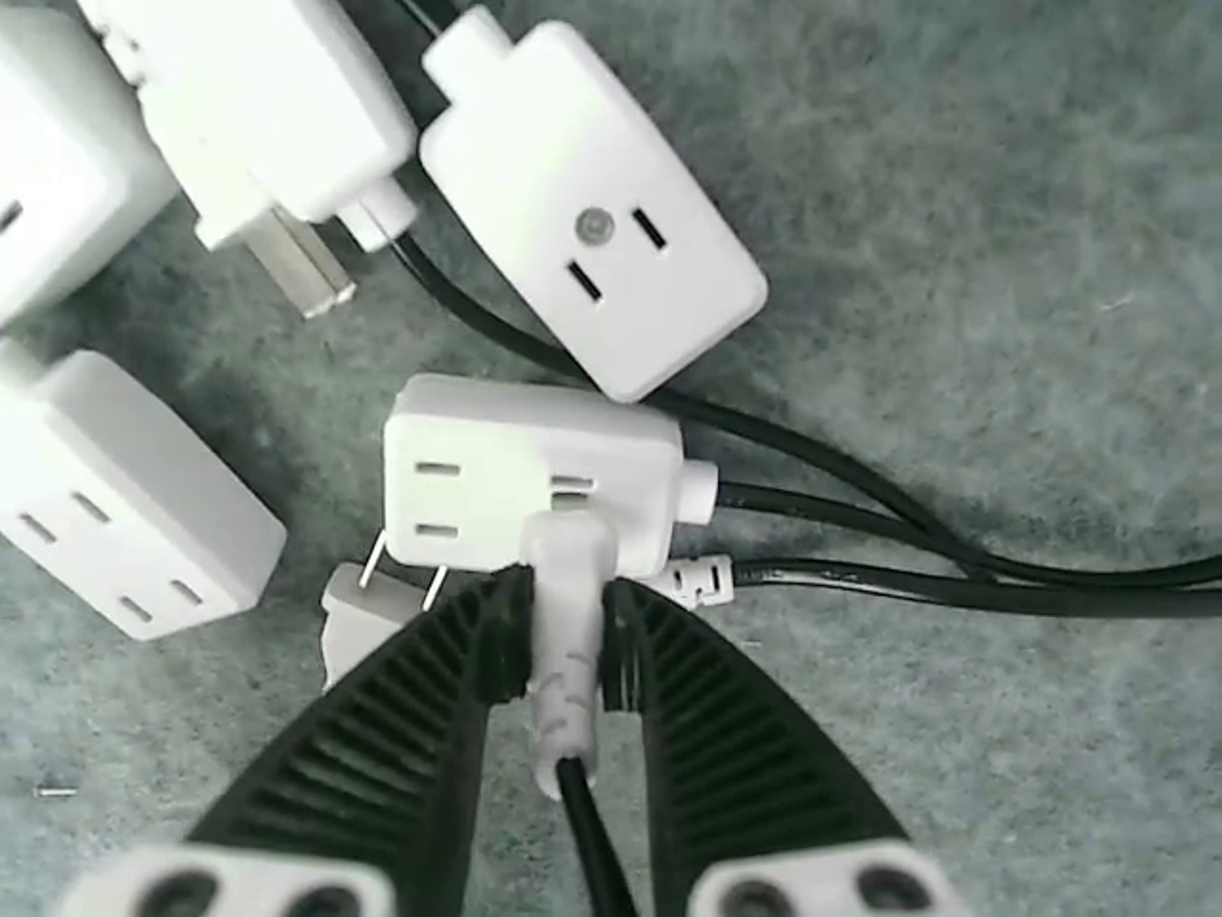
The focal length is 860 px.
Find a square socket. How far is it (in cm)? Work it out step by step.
Location: (117, 488)
Edge pixels: (48, 573), (175, 415)
Apparent size = √((175 - 48)² + (573 - 415)²) = 203 px
Actual size ≈ 3.7 cm
Depth = focal length × actual size / apparent size = 860 × 3.7 / 203 = 15.7 cm
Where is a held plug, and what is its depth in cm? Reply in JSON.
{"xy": [571, 556], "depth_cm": 13.5}
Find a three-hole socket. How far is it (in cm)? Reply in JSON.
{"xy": [590, 230], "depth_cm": 12.7}
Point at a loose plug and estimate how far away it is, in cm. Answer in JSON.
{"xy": [367, 608], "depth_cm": 16.9}
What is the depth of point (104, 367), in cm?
15.1
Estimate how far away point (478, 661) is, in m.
0.109
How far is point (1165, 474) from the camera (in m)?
0.153
